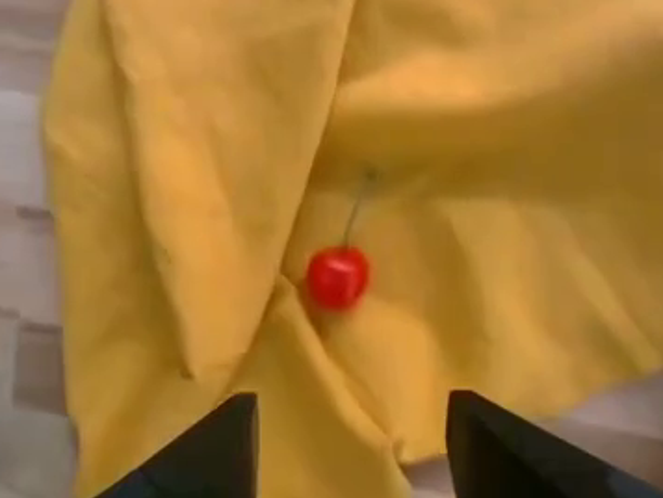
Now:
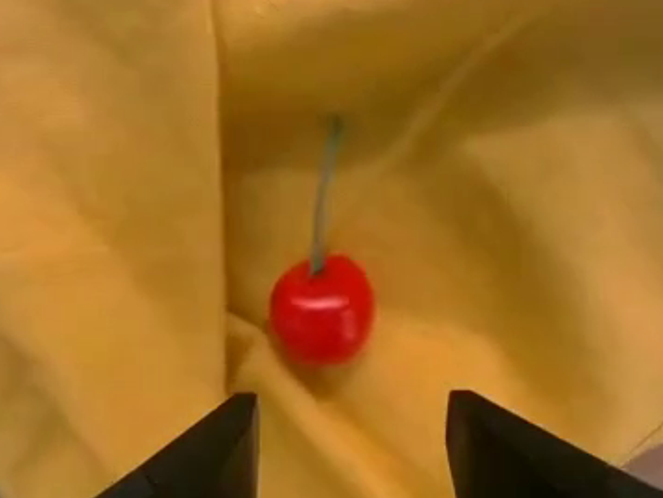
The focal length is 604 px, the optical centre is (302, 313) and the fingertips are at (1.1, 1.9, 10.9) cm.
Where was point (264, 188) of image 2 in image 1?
[319, 202]
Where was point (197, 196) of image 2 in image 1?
[291, 188]
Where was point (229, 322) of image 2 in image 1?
[278, 276]
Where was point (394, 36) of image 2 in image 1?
[418, 134]
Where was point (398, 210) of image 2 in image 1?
[393, 233]
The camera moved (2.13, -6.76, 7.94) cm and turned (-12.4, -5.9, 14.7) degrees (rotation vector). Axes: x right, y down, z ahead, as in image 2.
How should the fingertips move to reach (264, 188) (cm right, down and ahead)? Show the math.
Match in image 1: (319, 202)
Lens distortion: small
With the camera's turn undone = (319, 202) rotated by (12.4, 5.9, -14.7) degrees = (336, 50)
Disparity in y = 50 − 188 = -138 px
Pixels from centre = 50 − 313 = -263 px
Depth = (focal length × move down − pixels from centre × move ahead) ÷ disparity = (604 × (-6.76) − (-263) × 7.94) ÷ (-138) = (-4083.04 − (-2088.22)) ÷ (-138) = -1994.82 ÷ (-138) = 14.5 cm
Right of the camera = (x − centre x) × depth ÷ focal length = (264 − 302) × 14.5 ÷ 604 = -0.9 cm
Down from the camera = (y − centre y) × depth ÷ focal length = (188 − 313) × 14.5 ÷ 604 = -3.0 cm
From the fingertips = (right, down, depth) − fingertips = (-0.9, -3.0, 14.5) − (1.1, 1.9, 10.9) = (-2.0, -4.9, 3.6) cm
If I closed now, would that point be between the fingertips? no
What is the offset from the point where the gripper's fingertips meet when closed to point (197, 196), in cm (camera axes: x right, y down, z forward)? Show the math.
Match in image 1: (291, 188)
Lens distortion: small
With the camera's turn undone = (291, 188) rotated by (12.4, 5.9, -14.7) degrees = (303, 44)
Disparity in y = 44 − 196 = -152 px
Pixels from centre = 44 − 313 = -269 px
Depth = (focal length × move down − pixels from centre × move ahead) ÷ disparity = (604 × (-6.76) − (-269) × 7.94) ÷ (-152) = (-4083.04 − (-2135.86)) ÷ (-152) = -1947.18 ÷ (-152) = 12.8 cm
Right of the camera = (x − centre x) × depth ÷ focal length = (197 − 302) × 12.8 ÷ 604 = -2.2 cm
Down from the camera = (y − centre y) × depth ÷ focal length = (196 − 313) × 12.8 ÷ 604 = -2.5 cm
From the fingertips = (right, down, depth) − fingertips = (-2.2, -2.5, 12.8) − (1.1, 1.9, 10.9) = (-3.3, -4.4, 1.9) cm
If I closed now, would that point be between the fingertips? no
